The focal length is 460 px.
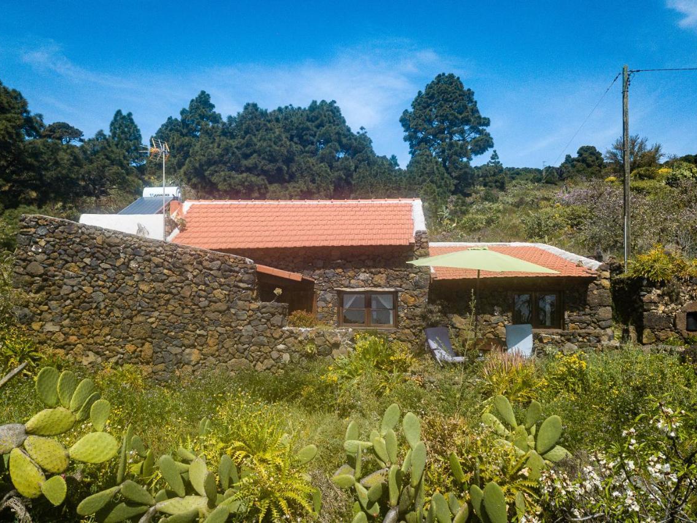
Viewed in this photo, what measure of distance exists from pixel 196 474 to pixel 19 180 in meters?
29.4

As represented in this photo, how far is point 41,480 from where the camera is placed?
3172mm

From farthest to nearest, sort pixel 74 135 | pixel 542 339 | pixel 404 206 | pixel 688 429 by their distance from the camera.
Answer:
1. pixel 74 135
2. pixel 404 206
3. pixel 542 339
4. pixel 688 429

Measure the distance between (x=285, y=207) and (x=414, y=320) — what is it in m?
5.84

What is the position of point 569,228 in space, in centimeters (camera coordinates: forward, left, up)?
(2302, -1101, 166)

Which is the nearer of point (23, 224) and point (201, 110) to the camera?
point (23, 224)

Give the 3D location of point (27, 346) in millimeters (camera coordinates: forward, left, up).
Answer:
(8460, 6033, -1590)

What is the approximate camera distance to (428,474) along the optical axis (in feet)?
14.9

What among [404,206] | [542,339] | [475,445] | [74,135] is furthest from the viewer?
[74,135]

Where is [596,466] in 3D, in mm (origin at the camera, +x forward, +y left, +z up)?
(4521, -2423, -2010)

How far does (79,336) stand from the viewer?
9013 millimetres

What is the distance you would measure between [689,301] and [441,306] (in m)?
6.08

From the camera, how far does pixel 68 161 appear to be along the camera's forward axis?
29.8 m

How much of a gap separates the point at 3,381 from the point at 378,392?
608 centimetres

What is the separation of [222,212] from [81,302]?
6692 millimetres

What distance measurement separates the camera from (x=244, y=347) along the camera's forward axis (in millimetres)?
9519

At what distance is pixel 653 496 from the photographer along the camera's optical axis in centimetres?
336

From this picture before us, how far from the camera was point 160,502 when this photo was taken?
381 cm

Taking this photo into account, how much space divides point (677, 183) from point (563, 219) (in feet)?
19.6

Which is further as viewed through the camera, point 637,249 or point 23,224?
point 637,249

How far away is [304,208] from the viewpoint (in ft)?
49.9

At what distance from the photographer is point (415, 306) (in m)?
12.9

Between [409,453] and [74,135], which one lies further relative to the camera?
[74,135]
